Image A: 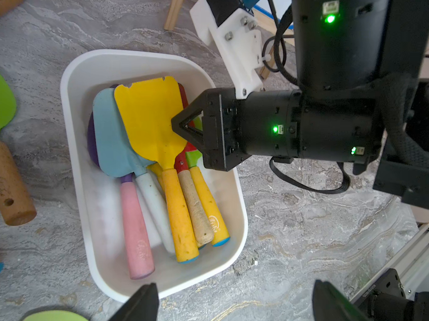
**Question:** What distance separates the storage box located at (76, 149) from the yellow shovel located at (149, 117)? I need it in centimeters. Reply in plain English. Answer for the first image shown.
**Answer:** Around 7.5cm, point to point.

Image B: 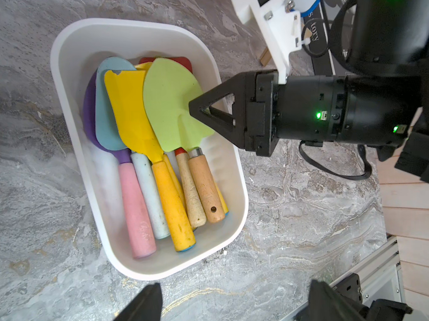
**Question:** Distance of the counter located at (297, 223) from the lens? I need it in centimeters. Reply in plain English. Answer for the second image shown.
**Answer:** Roughly 37.8cm from the viewpoint.

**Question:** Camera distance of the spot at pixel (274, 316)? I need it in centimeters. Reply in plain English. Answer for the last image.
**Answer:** About 33.5cm from the camera.

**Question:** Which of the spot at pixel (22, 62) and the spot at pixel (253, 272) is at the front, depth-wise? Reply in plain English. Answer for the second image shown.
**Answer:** The spot at pixel (22, 62).

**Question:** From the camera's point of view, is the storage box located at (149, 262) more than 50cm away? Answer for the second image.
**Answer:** no

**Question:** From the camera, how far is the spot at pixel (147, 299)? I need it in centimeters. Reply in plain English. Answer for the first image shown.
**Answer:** Maybe 8.5cm.

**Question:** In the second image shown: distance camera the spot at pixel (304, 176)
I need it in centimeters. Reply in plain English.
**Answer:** Looks like 39.6cm.

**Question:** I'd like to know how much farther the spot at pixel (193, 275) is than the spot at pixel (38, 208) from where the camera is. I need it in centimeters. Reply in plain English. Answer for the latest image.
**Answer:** The spot at pixel (193, 275) is 5.6cm farther back.

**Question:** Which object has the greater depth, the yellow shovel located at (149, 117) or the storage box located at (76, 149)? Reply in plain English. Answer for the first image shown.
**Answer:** The yellow shovel, I'd say.

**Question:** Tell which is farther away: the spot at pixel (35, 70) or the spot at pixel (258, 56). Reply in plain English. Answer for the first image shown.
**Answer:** The spot at pixel (35, 70) is farther.

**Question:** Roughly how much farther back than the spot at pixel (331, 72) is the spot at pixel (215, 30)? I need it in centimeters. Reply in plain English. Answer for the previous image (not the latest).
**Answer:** That's about 6.9cm.

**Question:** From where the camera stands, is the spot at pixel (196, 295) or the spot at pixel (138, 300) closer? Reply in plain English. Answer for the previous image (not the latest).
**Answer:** The spot at pixel (138, 300), by the look of it.

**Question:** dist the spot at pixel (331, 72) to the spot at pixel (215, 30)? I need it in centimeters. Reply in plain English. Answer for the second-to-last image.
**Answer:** About 10.9cm apart.

